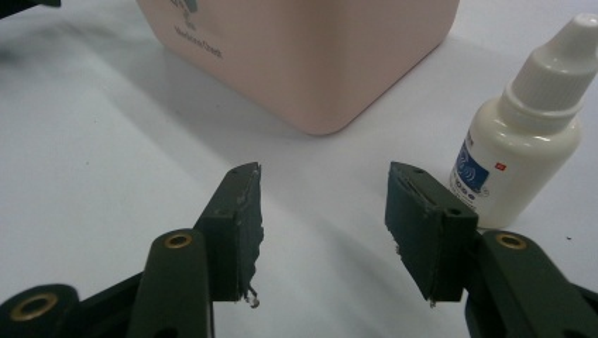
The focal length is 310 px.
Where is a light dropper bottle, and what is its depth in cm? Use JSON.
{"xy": [528, 134], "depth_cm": 9.4}
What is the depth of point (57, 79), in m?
0.269
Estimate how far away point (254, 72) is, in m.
0.170
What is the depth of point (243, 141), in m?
0.187
